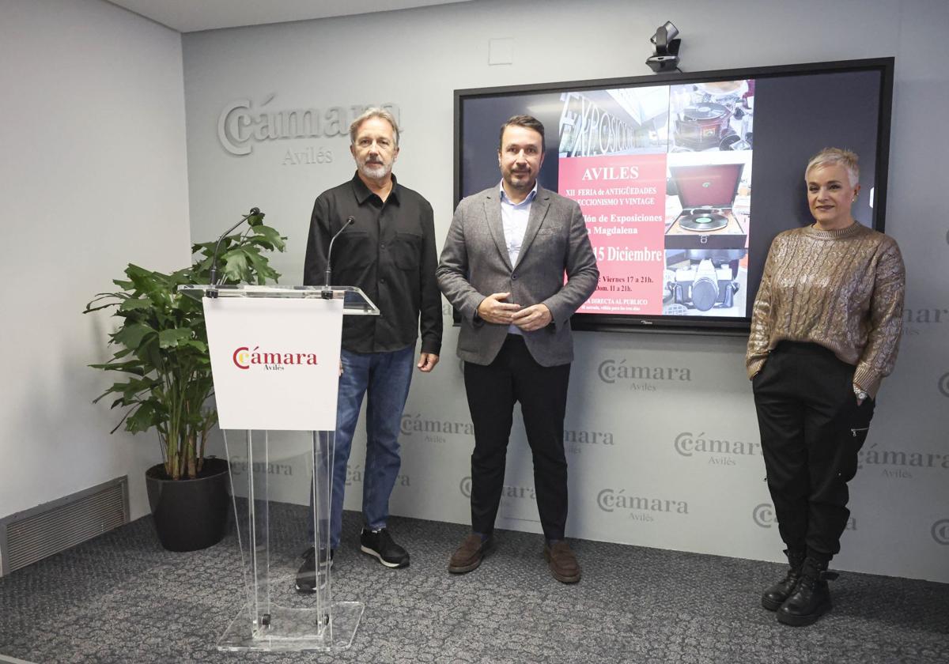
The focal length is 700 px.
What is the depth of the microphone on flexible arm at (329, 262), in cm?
194.3
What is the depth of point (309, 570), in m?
2.164
